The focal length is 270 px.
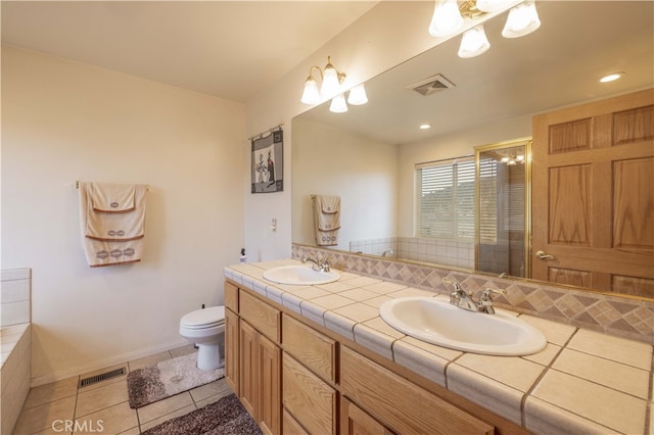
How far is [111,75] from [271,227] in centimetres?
180

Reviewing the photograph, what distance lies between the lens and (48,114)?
1.96 metres

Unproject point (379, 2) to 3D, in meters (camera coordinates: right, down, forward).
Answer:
(0.29, -1.18, 1.47)

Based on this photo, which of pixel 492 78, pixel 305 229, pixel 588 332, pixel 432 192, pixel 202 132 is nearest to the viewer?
pixel 588 332

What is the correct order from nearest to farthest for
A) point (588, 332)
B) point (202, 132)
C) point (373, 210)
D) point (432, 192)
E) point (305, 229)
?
point (588, 332), point (432, 192), point (373, 210), point (305, 229), point (202, 132)

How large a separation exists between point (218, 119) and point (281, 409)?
256 centimetres

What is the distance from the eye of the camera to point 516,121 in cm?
103

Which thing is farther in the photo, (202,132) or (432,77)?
(202,132)

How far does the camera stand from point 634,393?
556mm

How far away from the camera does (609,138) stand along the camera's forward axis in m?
0.83

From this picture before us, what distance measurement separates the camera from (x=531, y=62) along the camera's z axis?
99 cm

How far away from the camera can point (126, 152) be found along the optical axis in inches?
88.8

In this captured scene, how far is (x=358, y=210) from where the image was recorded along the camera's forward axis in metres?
1.74

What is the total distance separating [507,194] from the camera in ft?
3.49

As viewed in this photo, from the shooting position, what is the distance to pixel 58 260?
6.60 feet

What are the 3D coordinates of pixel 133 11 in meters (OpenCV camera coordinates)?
(-1.12, -1.19, 1.54)

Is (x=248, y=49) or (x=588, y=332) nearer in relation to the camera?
(x=588, y=332)

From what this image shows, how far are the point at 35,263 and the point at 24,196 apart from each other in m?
0.49

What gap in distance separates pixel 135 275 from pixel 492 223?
8.78ft

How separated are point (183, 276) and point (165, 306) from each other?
0.99 ft

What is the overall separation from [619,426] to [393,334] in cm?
47

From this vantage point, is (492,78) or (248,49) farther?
(248,49)

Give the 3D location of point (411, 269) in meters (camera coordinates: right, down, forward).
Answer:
(0.42, 0.26, 1.34)
